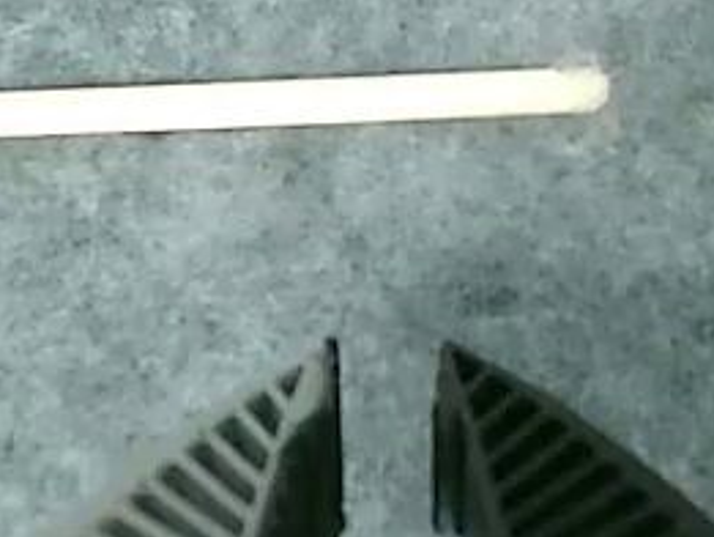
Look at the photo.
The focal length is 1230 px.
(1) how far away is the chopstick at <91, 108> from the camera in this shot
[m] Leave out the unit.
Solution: 0.182
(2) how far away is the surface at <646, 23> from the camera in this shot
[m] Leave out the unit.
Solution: 0.178
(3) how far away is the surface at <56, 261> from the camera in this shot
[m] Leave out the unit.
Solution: 0.183
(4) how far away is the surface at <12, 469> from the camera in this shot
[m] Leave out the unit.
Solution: 0.183
